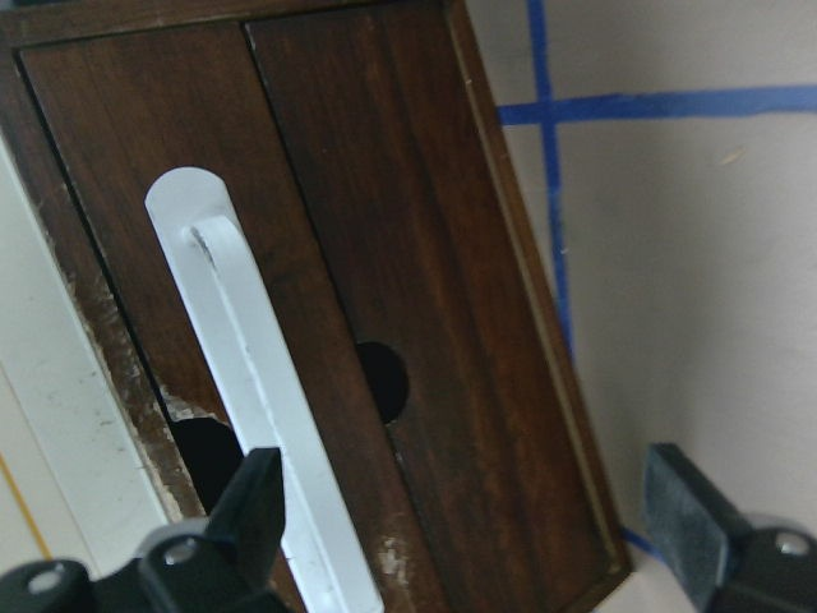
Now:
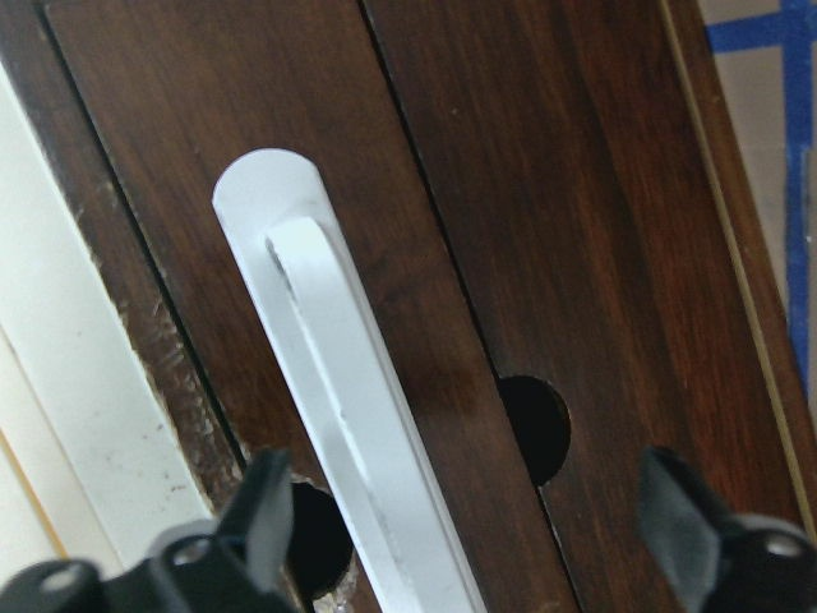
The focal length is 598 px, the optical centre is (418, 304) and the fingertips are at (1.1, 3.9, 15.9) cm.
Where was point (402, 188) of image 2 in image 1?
[286, 202]
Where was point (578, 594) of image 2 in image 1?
[417, 506]
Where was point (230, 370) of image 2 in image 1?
[154, 329]
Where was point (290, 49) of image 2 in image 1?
[205, 98]
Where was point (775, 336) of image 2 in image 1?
[549, 320]
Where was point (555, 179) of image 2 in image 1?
[396, 203]
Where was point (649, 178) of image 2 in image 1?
[461, 206]
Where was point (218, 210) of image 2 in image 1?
[150, 208]
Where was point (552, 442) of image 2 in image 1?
[394, 390]
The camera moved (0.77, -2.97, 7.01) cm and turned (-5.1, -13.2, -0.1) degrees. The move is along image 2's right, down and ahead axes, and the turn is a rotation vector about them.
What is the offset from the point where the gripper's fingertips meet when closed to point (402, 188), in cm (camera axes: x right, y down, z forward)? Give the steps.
Match in image 1: (286, 202)
Lens distortion: small
With the camera's turn undone = (286, 202) rotated by (5.1, 13.2, 0.1) degrees = (425, 149)
Shift in y = 149 − 188 = -39 px
Pixels from centre = 149 − 304 = -155 px
Depth = (focal length × move down − pixels from centre × move ahead) ÷ shift = (598 × (-2.97) − (-155) × 7.01) ÷ (-39) = (-1776.06 − (-1086.55)) ÷ (-39) = -689.51 ÷ (-39) = 17.7 cm
Right of the camera = (x − centre x) × depth ÷ focal length = (402 − 418) × 17.7 ÷ 598 = -0.5 cm
Down from the camera = (y − centre y) × depth ÷ focal length = (188 − 304) × 17.7 ÷ 598 = -3.4 cm
Offset = (right, down, depth) − fingertips = (-0.5, -3.4, 17.7) − (1.1, 3.9, 15.9) = (-1.6, -7.3, 1.8) cm
Is that point where the fingertips would close? no
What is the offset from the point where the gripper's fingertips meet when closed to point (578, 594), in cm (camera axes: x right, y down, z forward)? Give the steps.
Match in image 1: (417, 506)
Lens distortion: small
With the camera's turn undone = (417, 506) rotated by (5.1, 13.2, 0.1) degrees = (555, 453)
Shift in y = 453 − 594 = -141 px
Pixels from centre = 453 − 304 = 149 px
Depth = (focal length × move down − pixels from centre × move ahead) ÷ shift = (598 × (-2.97) − 149 × 7.01) ÷ (-141) = (-1776.06 − 1044.49) ÷ (-141) = -2820.55 ÷ (-141) = 20.0 cm
Right of the camera = (x − centre x) × depth ÷ focal length = (578 − 418) × 20.0 ÷ 598 = 5.4 cm
Down from the camera = (y − centre y) × depth ÷ focal length = (594 − 304) × 20.0 ÷ 598 = 9.7 cm
Offset = (right, down, depth) − fingertips = (5.4, 9.7, 20.0) − (1.1, 3.9, 15.9) = (4.3, 5.8, 4.1) cm
Is that point where the fingertips would close? no
